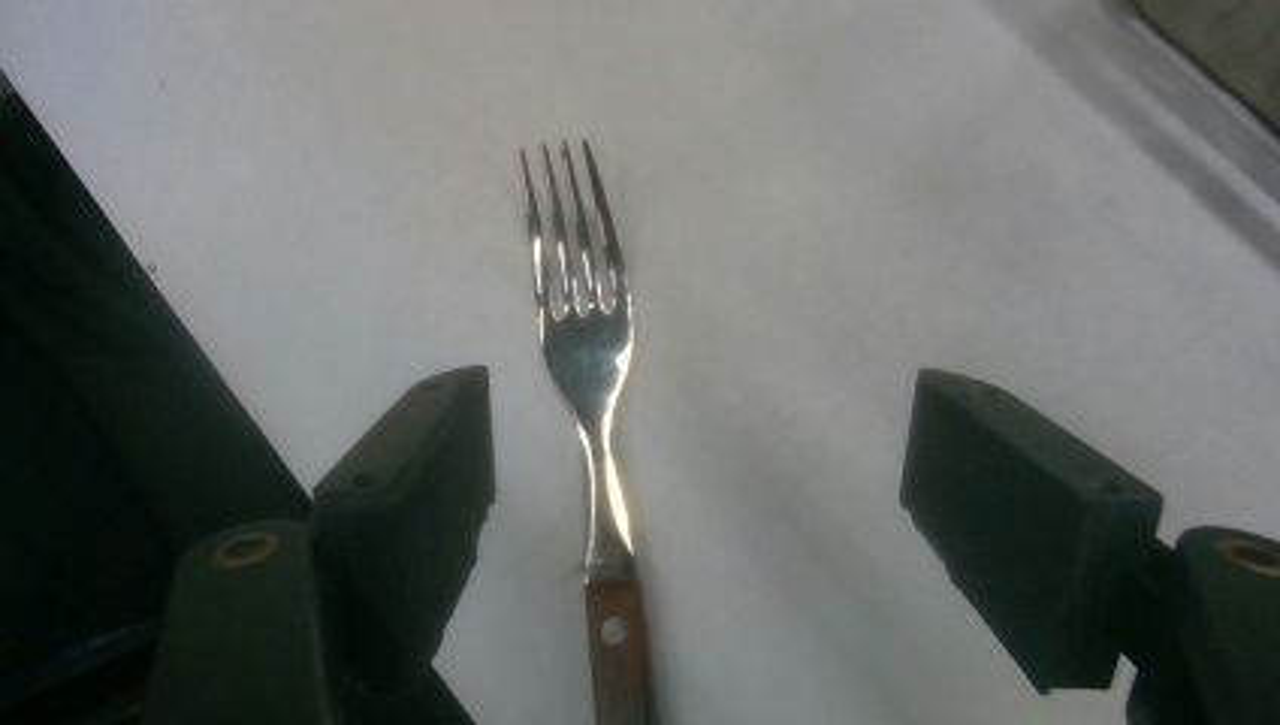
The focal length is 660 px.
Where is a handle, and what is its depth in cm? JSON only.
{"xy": [614, 602], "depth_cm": 15.3}
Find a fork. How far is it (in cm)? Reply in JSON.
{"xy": [581, 279], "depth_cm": 17.2}
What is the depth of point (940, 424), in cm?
9.0
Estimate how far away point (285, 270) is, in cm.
18.1
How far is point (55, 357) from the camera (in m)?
0.183
